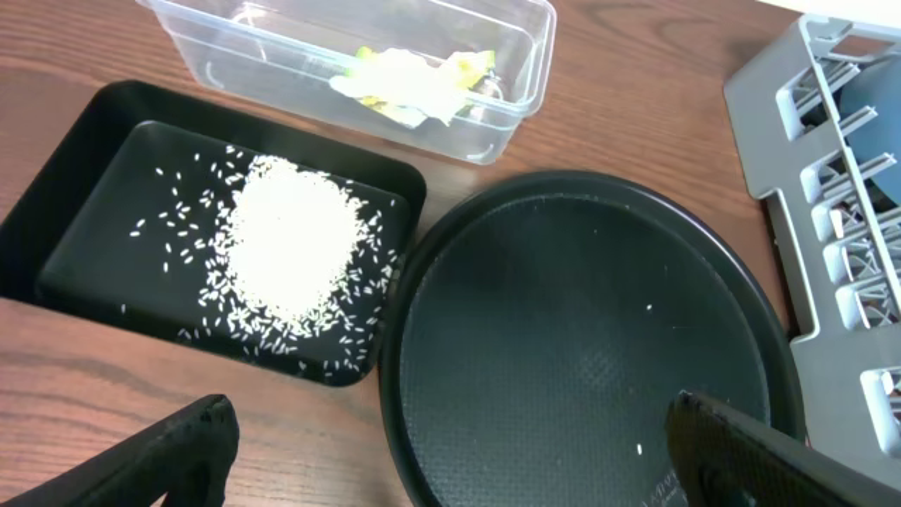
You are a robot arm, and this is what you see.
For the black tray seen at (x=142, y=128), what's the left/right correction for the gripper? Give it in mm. 273 mm to the left
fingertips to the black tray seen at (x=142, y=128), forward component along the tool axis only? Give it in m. Around 0.330 m
